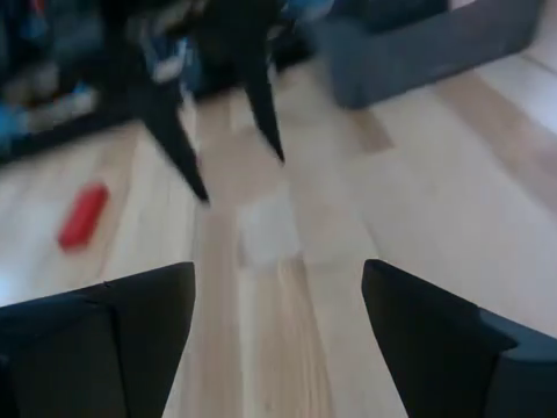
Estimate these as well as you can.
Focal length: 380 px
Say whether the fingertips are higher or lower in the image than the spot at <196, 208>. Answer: lower
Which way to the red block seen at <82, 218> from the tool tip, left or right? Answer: left
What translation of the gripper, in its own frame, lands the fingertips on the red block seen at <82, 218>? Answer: 157 mm to the left, then 67 mm down, then 223 mm forward
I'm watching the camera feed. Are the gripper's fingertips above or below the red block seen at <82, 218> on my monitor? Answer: below
